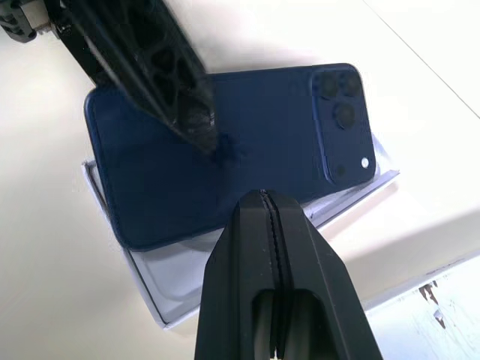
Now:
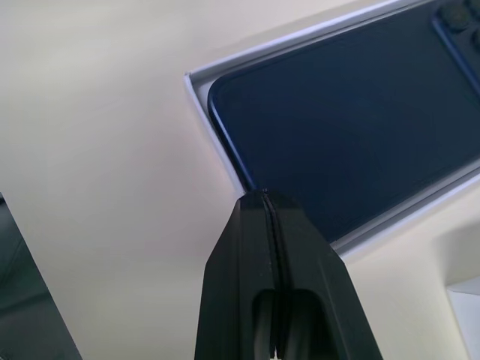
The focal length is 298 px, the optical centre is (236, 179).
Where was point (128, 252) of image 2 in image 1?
[34, 321]
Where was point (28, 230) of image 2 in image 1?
out of view
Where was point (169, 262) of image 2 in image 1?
[71, 327]
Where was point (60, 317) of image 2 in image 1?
out of view
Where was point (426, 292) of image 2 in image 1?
hidden
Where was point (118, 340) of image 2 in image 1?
out of view
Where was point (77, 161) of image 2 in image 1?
out of view
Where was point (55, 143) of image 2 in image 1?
out of view
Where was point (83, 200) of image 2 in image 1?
out of view
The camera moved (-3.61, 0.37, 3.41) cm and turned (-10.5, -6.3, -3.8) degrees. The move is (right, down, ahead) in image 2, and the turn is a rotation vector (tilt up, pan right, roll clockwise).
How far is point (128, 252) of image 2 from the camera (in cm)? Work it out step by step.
Same point in image 1: (34, 321)
Lens distortion: small
Corrected for the turn = (34, 321) rotated by (10.5, 6.3, 3.8) degrees = (83, 241)
Shift in x = 83 - 128 = -45 px
Pixels from centre = 83 - 236 = -153 px
Depth = (focal length · move right - pixels from centre · move ahead) / shift = (298 · (-3.61) - (-153) · 3.41) / (-45) = (-1075.78 - (-521.73)) / (-45) = -554.05 / (-45) = 12.3 cm
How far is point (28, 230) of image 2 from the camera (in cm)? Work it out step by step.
Same point in image 1: out of view, so can't triangulate
Depth ≈ 11.4 cm
